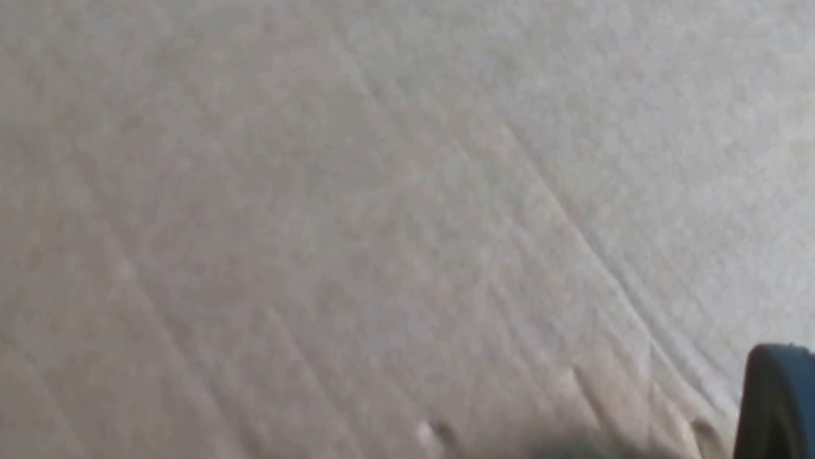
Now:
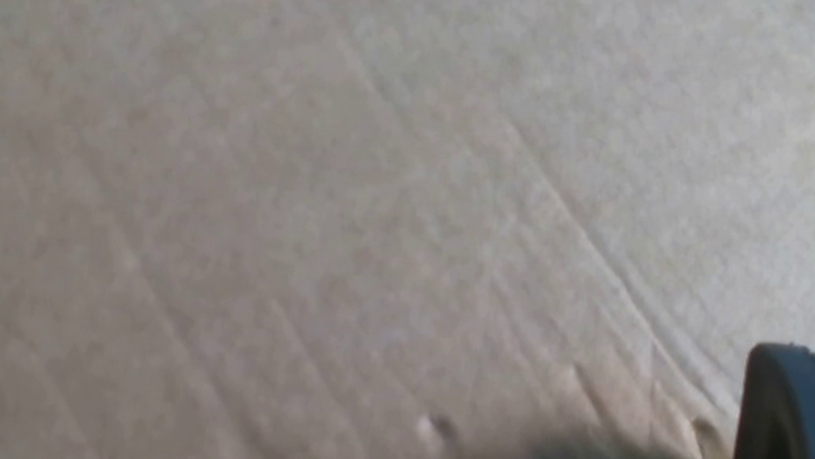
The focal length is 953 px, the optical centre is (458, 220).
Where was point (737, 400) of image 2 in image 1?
[736, 401]
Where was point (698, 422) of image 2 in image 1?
[696, 423]
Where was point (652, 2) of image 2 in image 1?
[645, 2]
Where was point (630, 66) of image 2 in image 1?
[624, 67]
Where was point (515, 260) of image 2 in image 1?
[513, 263]
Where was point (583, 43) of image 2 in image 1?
[577, 44]
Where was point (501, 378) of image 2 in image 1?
[500, 382]
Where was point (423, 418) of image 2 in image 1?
[422, 424]
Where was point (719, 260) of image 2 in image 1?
[716, 260]
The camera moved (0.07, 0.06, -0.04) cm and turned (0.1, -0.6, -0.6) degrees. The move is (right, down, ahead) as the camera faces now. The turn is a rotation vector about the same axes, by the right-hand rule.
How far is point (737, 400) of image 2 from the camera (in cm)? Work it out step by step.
Match in image 1: (736, 401)
Lens distortion: small
Corrected for the turn = (736, 401) rotated by (-0.1, 0.6, 0.6) degrees = (745, 406)
Disparity in x = 745 - 737 = 8 px, too small to triangulate
Depth: about 12.3 cm
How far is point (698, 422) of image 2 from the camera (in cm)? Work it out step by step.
Match in image 1: (696, 423)
Lens distortion: small
Corrected for the turn = (696, 423) rotated by (-0.1, 0.6, 0.6) degrees = (705, 428)
Disparity in x = 705 - 698 = 7 px, too small to triangulate
Depth: about 11.8 cm
